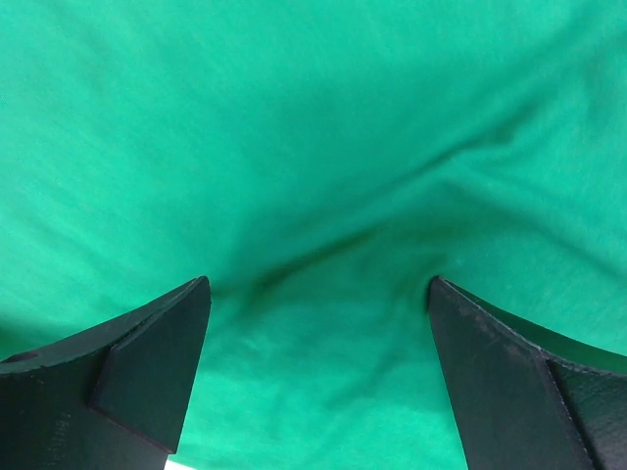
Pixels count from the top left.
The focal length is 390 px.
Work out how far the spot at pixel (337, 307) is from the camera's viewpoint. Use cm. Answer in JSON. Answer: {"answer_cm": 16.5}
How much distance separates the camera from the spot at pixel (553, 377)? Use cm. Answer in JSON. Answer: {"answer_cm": 6.8}
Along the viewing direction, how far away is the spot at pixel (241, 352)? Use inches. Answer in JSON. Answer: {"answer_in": 7.1}
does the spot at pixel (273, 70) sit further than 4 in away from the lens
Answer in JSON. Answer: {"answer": true}
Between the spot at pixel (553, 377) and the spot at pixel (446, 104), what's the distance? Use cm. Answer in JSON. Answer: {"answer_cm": 9.6}
